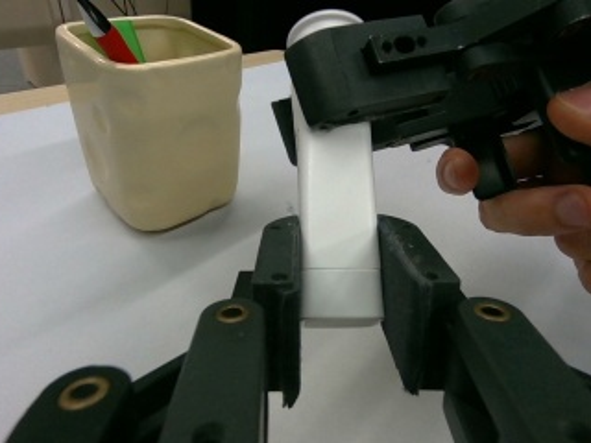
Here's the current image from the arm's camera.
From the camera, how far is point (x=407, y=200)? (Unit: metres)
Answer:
~0.337 m.
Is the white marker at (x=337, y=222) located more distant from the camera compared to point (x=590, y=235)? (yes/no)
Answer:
No.
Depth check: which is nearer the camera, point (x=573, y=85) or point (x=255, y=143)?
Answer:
Point (x=573, y=85).
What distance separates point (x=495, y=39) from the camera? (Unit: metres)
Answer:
~0.110 m.
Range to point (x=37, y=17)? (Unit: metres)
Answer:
~1.424 m.
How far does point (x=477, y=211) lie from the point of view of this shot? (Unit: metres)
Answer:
~0.336 m.
